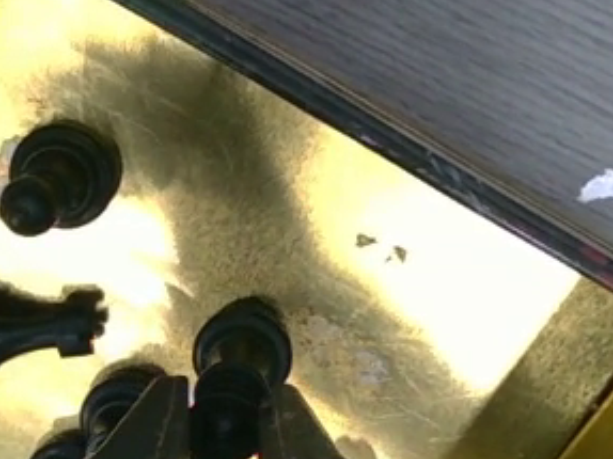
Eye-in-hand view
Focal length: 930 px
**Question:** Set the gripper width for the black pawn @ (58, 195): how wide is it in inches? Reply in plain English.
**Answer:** Around 0.7 in, I'd say.

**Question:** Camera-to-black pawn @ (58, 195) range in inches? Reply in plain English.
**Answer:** Approximately 6.4 in.

